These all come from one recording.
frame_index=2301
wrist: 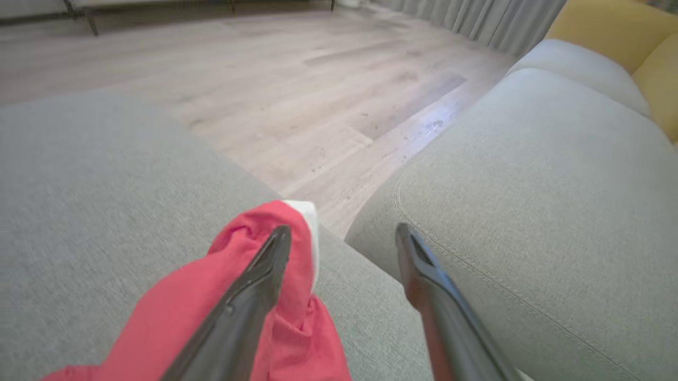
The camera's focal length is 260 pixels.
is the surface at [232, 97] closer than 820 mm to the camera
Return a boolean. false
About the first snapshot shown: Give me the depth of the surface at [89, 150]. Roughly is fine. 267 mm
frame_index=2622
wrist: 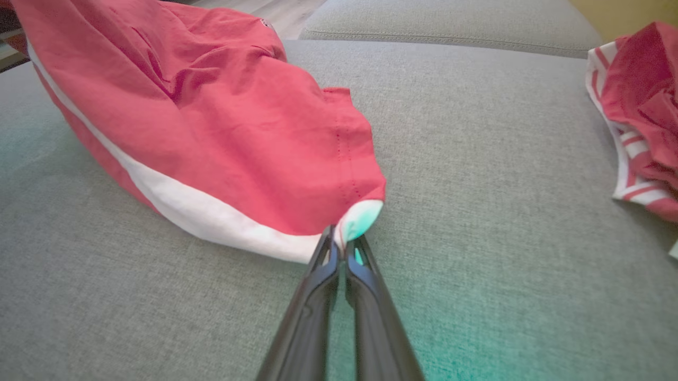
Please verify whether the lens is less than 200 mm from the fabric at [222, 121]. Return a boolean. true
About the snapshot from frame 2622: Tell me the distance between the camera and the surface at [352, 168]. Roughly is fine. 123 mm
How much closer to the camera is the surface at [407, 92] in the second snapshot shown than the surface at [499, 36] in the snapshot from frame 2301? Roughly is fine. 2351 mm
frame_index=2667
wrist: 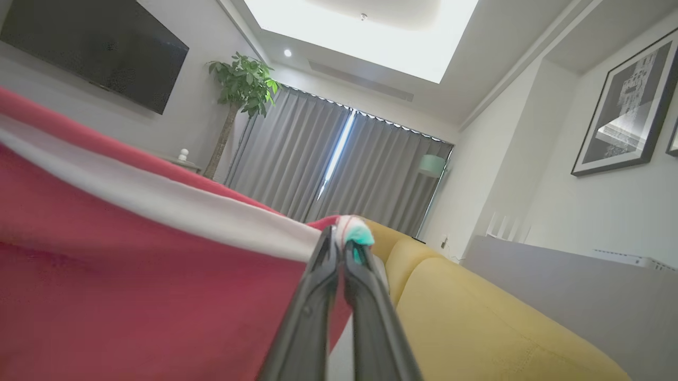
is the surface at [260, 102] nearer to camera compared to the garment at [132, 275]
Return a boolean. false
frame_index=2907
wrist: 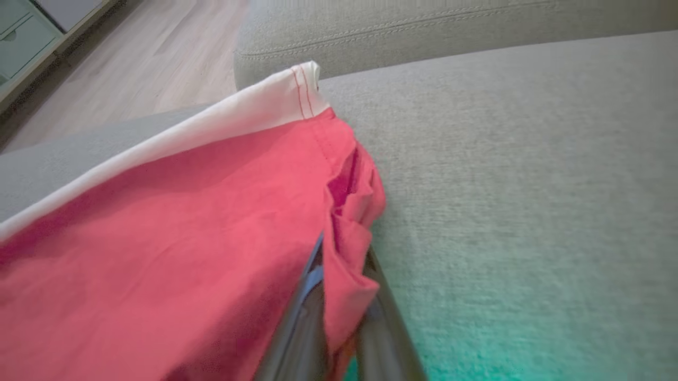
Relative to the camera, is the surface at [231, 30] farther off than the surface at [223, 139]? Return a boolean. true
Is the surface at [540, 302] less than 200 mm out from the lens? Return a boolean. true
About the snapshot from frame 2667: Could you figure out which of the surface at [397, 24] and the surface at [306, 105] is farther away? the surface at [306, 105]
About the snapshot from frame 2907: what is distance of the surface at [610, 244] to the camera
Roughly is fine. 83 mm
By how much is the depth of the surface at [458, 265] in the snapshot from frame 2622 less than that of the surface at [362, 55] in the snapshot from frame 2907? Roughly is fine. 191 mm
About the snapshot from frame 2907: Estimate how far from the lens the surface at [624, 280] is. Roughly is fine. 77 mm
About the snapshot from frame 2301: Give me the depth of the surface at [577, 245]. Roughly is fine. 319 mm
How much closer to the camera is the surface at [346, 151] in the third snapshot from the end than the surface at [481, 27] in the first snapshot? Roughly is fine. 2468 mm
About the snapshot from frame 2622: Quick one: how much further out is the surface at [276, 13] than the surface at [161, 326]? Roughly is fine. 1670 mm
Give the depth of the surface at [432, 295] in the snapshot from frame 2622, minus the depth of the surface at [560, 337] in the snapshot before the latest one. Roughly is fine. -400 mm
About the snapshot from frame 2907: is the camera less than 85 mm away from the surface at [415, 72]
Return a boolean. false
